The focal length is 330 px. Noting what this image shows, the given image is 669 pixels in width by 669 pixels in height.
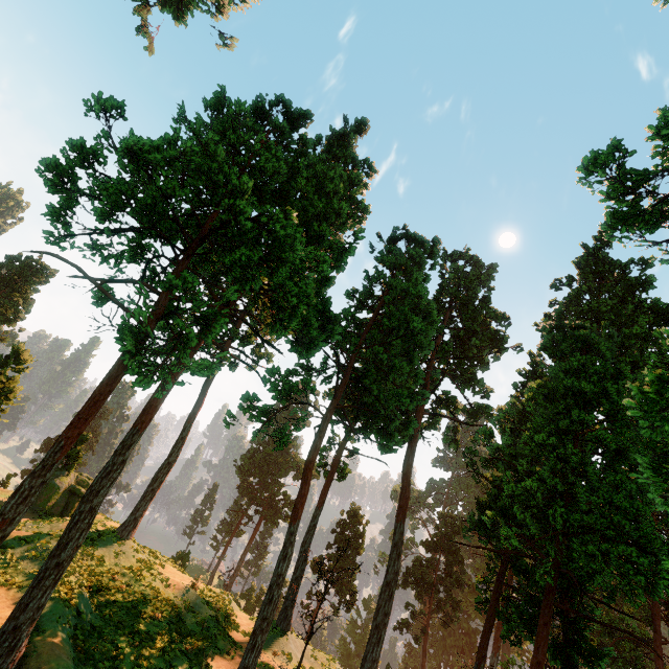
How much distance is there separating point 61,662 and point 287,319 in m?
14.3

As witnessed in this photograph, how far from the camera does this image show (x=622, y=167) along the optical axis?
30.1 feet

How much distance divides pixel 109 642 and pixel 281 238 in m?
17.8

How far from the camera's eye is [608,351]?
642 inches

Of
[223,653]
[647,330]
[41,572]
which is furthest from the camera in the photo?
[647,330]

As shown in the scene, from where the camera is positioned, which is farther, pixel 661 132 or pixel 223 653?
pixel 223 653

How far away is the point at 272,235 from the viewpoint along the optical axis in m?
11.4

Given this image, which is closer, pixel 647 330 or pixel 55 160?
pixel 55 160

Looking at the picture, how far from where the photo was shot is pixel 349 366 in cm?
2236

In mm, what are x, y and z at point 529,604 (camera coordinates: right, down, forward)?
(9361, 12975, 16062)

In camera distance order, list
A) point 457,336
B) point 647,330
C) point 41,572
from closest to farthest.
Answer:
1. point 41,572
2. point 647,330
3. point 457,336

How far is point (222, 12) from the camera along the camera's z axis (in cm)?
2545

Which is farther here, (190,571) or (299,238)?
(190,571)

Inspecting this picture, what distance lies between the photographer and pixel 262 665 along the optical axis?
1817 centimetres

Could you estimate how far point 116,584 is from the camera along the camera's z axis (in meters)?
17.4

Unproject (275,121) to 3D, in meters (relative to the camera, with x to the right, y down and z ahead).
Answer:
(-2.83, -10.18, 16.00)

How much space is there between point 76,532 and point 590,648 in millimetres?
21542

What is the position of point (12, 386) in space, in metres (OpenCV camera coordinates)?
(-29.87, 4.79, 30.98)

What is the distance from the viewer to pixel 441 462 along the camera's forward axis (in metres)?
76.7

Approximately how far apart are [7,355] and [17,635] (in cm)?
2828

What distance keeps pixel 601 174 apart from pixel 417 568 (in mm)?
54276

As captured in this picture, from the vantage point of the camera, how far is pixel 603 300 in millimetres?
30344

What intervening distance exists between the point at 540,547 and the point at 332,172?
77.2 feet
